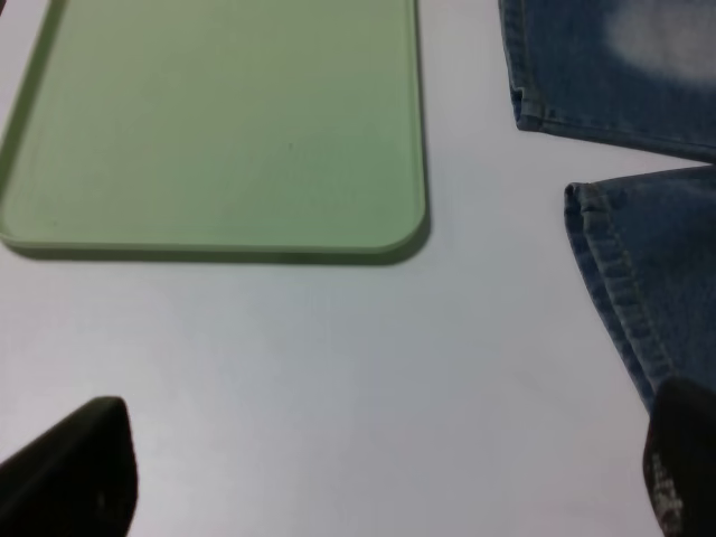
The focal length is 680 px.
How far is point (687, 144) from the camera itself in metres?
0.41

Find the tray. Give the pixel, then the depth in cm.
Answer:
[225,122], 41.3 cm

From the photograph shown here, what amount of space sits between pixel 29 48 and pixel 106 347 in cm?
22.1

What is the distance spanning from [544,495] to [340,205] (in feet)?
0.59

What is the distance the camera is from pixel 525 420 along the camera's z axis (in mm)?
324

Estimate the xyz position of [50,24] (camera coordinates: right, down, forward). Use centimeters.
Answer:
(-19.7, -15.5, 44.7)

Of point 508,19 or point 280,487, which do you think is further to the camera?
point 508,19

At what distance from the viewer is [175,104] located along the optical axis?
1.380 feet

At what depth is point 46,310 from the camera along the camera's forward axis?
35.2 cm

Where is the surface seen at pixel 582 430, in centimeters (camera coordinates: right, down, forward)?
(10.7, 7.9, 32.2)

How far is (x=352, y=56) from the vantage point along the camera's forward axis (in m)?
0.44

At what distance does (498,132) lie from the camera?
0.42 m

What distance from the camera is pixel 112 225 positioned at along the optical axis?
37.7 centimetres

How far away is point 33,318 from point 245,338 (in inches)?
4.30

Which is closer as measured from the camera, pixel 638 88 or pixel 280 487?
pixel 280 487

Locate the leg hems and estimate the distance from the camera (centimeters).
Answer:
(625, 270), 36.2 centimeters

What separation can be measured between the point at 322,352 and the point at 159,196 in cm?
13.4

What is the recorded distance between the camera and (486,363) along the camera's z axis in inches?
13.31
